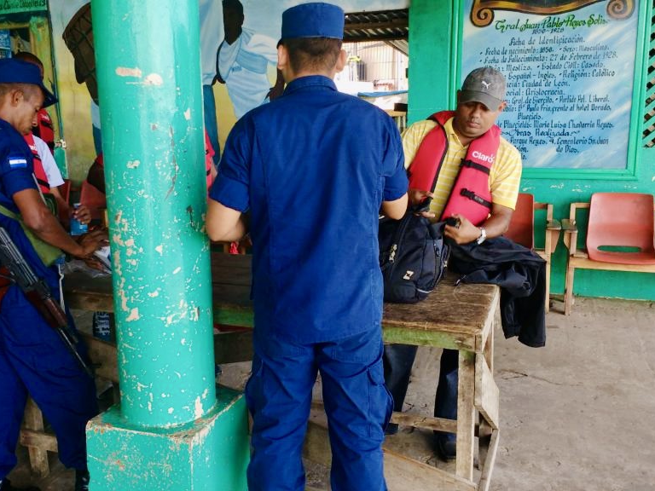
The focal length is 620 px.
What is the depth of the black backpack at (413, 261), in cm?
224.6
